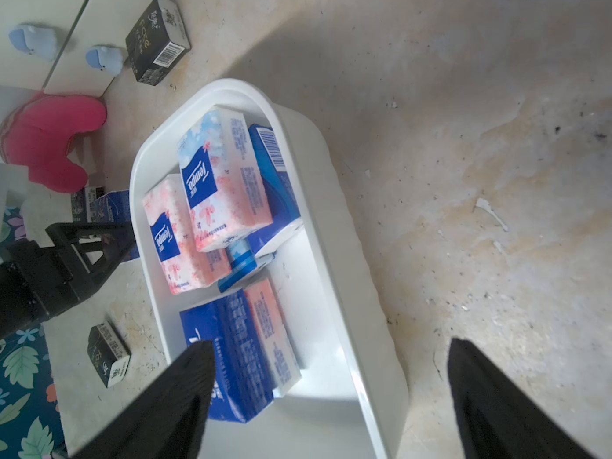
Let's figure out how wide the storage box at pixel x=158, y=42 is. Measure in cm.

6.9 cm.

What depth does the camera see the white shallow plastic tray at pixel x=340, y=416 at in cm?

21.6 cm.

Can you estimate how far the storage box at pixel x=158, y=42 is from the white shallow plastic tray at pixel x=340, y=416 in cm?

32.4 cm.

